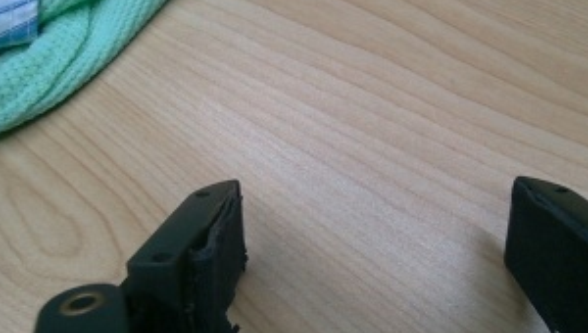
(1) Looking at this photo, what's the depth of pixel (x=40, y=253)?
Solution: approx. 4.6 in
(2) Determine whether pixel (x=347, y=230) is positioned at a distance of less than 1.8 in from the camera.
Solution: no
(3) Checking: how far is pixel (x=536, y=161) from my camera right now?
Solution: approx. 4.6 in
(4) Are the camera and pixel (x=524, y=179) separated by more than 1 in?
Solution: yes
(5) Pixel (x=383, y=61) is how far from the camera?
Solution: approx. 5.6 in
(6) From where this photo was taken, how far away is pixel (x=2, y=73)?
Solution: approx. 5.5 in
